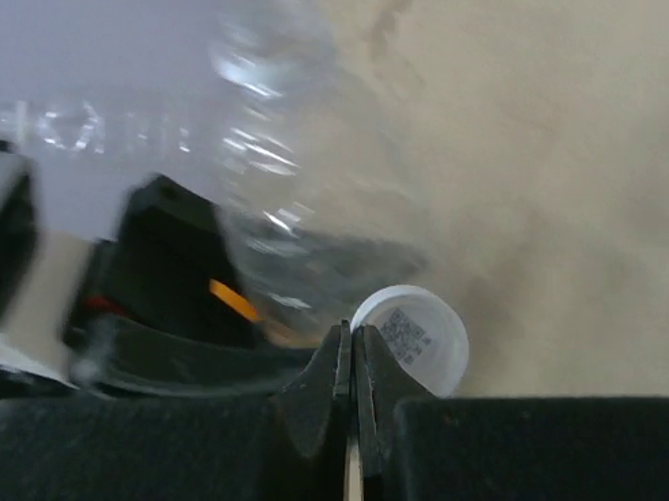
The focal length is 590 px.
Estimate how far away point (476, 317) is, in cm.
26.4
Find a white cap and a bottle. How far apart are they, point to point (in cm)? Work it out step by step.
White cap: at (418, 323), depth ≈ 15.7 cm
Bottle: at (326, 223), depth ≈ 16.6 cm
Gap across the image ≈ 3.6 cm
Depth gap = 16.6 - 15.7 = 0.9 cm
Distance = √(gap across the image² + depth gap²) = √(3.6² + 0.9²) = 3.7 cm
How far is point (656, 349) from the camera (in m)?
0.183
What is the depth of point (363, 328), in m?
0.141
